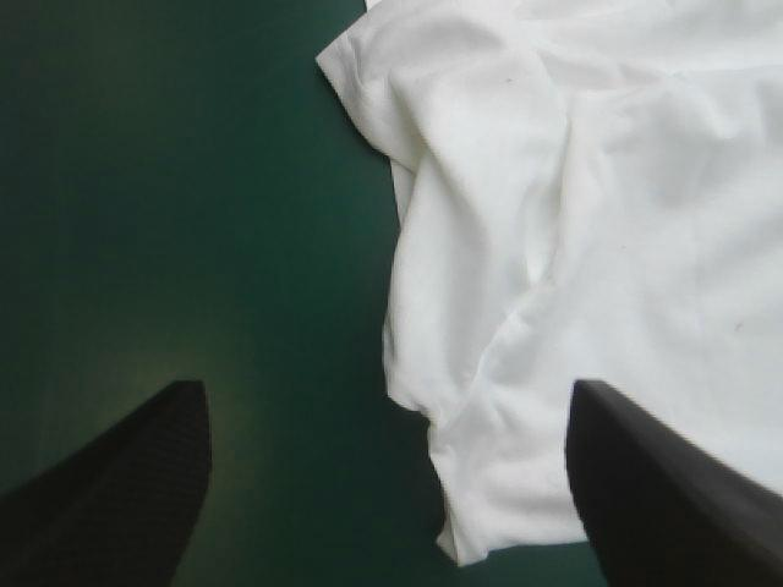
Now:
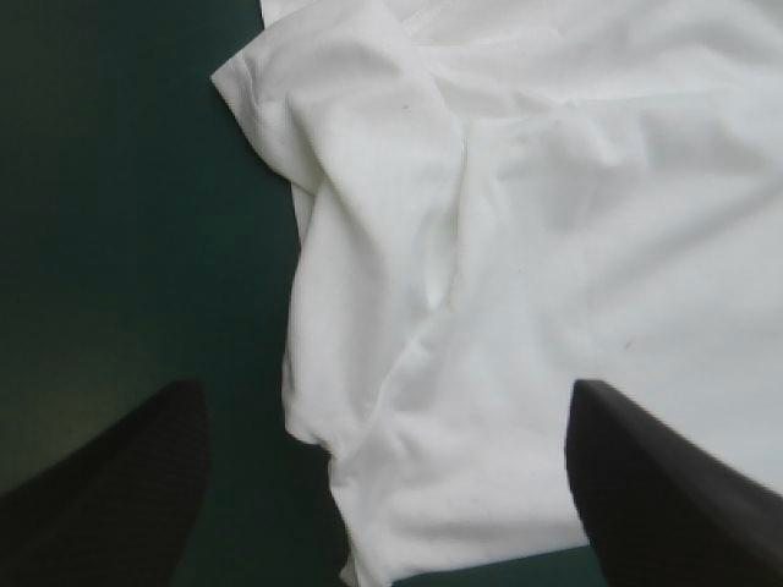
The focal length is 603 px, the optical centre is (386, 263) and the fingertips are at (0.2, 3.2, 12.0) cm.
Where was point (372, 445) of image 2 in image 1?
[470, 415]
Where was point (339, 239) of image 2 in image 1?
[440, 212]
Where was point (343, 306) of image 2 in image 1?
[443, 277]
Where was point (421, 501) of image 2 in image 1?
[518, 473]
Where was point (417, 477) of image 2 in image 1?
[515, 450]
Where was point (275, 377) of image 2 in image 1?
[376, 345]
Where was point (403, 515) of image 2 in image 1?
[500, 486]
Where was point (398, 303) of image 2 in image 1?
[498, 276]
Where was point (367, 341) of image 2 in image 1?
[467, 313]
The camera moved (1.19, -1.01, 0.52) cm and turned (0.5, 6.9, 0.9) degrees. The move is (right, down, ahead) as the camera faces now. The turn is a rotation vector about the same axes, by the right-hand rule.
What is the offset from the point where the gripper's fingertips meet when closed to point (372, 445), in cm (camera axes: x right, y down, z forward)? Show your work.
In image 1: (470, 415)
Lens distortion: small
Without the rotation = (470, 415) rotated by (-0.5, -6.9, -0.9) degrees = (399, 418)
Parallax in x = 399 - 372 = 27 px
Pixels from centre = 399 - 386 = 13 px
Depth = (focal length * move right - pixels from centre * move ahead) / parallax = (603 * 1.19 - 13 * 0.52) / 27 = (717.57 - 6.76) / 27 = 710.81 / 27 = 26.3 cm
Right of the camera = (x - centre x) * depth / focal length = (372 - 386) * 26.3 / 603 = -0.6 cm
Down from the camera = (y - centre y) * depth / focal length = (445 - 263) * 26.3 / 603 = 7.9 cm
From the fingertips = (right, down, depth) - fingertips = (-0.6, 7.9, 26.3) - (0.2, 3.2, 12.0) = (-0.8, 4.7, 14.3) cm
Would the fingertips close on that exact spot? no
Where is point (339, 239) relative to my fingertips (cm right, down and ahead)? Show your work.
In image 1: (440, 212)
Lens distortion: small
Without the rotation = (440, 212) rotated by (-0.5, -6.9, -0.9) degrees = (366, 217)
Parallax in x = 366 - 339 = 27 px
Pixels from centre = 366 - 386 = -20 px
Depth = (focal length * move right - pixels from centre * move ahead) / parallax = (603 * 1.19 - (-20) * 0.52) / 27 = (717.57 - (-10.4)) / 27 = 727.97 / 27 = 27.0 cm
Right of the camera = (x - centre x) * depth / focal length = (339 - 386) * 27.0 / 603 = -2.1 cm
Down from the camera = (y - centre y) * depth / focal length = (239 - 263) * 27.0 / 603 = -1.1 cm
From the fingertips = (right, down, depth) - fingertips = (-2.1, -1.1, 27.0) - (0.2, 3.2, 12.0) = (-2.3, -4.3, 15.0) cm
Would the fingertips close on that exact spot? no
